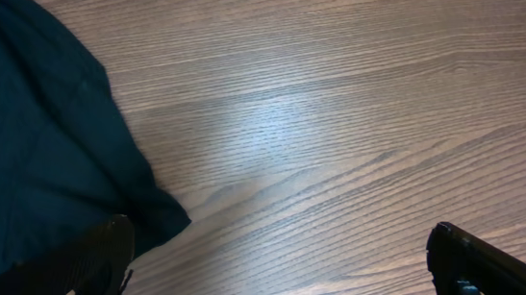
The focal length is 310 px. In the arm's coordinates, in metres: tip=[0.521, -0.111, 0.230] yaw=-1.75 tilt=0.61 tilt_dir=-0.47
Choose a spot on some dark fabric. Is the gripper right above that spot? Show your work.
Dark fabric: pixel (62, 171)
Going straight down, the gripper lands at: (237, 182)
Gap right in the image: about -0.158 m
Gap up in the image: about 0.011 m
Image right, in the arm's axes = (cos(yaw), sin(yaw)) = (cos(-1.75), sin(-1.75)) = (-0.178, -0.984)
Image up, in the arm's axes = (-sin(yaw), cos(yaw)) = (0.984, -0.178)
Move = gap right * image right + gap up * image up = -0.158 * (-0.178, -0.984) + 0.011 * (0.984, -0.178) = (0.039, 0.154) m
Goal = tip + move = (0.521, -0.111) + (0.039, 0.154) = (0.560, 0.043) m
Distance to move = sqrt(0.039^2 + 0.154^2) = 0.159 m
Lined up (within 0.02 m)? 0.159 >= 0.02, so no
